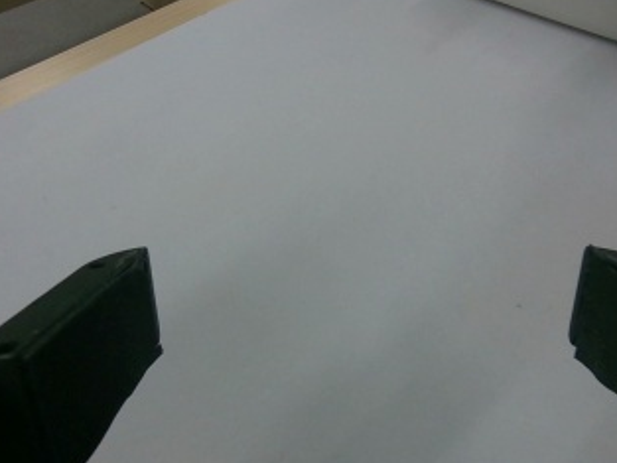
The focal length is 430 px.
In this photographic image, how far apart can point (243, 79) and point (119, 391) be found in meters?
0.283

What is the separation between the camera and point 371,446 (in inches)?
6.31

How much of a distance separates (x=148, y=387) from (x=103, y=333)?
0.129 m

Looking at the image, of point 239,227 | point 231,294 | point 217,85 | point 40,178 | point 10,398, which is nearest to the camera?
point 10,398

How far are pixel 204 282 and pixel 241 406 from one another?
0.215ft

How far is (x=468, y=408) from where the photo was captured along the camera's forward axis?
0.163m

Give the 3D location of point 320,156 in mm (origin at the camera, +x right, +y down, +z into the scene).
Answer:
(8, -45, 260)

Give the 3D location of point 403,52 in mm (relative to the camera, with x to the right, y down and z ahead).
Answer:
(71, -135, 318)

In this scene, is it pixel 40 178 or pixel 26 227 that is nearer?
pixel 26 227

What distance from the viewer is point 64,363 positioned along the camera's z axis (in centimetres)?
6.4

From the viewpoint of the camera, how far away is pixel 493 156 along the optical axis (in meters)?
0.242

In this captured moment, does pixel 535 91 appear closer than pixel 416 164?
No

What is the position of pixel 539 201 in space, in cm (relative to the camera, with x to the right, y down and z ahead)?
(12.1, -1.6, 21.8)

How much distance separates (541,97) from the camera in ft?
0.878

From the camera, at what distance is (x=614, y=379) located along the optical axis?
79 millimetres

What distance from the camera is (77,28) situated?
1943 millimetres

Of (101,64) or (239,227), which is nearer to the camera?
(239,227)

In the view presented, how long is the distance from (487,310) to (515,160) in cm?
9.9

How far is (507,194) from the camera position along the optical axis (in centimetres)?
22.4

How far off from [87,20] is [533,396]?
234.5 cm

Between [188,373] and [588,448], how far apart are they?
0.159 m

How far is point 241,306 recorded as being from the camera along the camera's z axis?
20.5 centimetres

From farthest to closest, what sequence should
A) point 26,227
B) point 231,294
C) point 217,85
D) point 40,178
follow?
point 217,85
point 40,178
point 26,227
point 231,294
